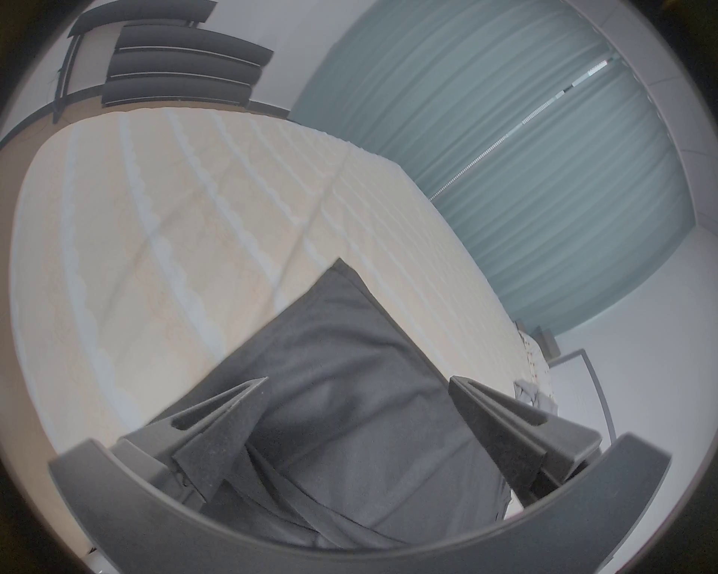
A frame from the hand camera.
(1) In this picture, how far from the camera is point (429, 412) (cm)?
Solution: Point (429, 412) sits about 20.9 centimeters away.
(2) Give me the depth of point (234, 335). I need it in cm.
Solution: Its depth is about 12.9 centimeters.
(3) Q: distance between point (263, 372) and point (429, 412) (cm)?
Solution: 20.2 centimeters
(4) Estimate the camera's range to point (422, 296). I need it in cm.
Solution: Point (422, 296) sits about 35.6 centimeters away.
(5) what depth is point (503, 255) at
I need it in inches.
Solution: The depth is 49.3 inches.
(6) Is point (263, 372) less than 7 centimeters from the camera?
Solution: no
